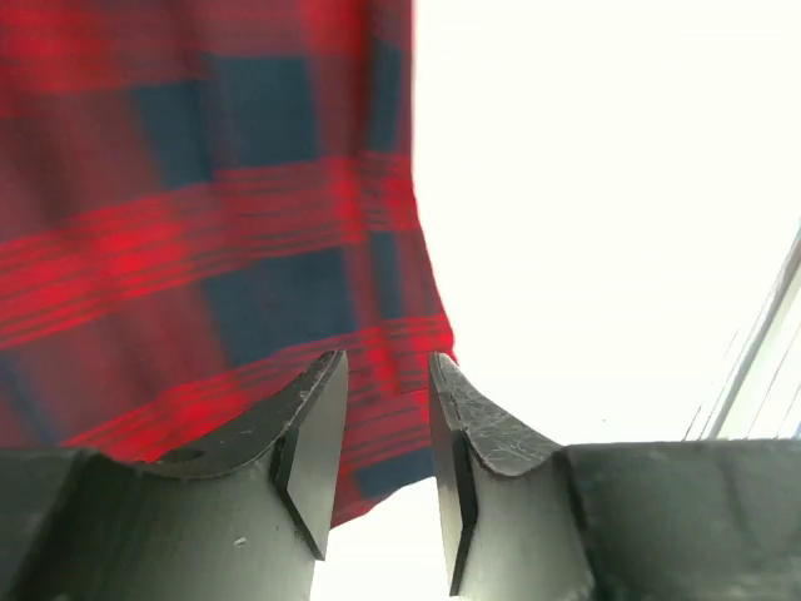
- jaw tip to the plaid skirt at [189, 239] distance: 11cm
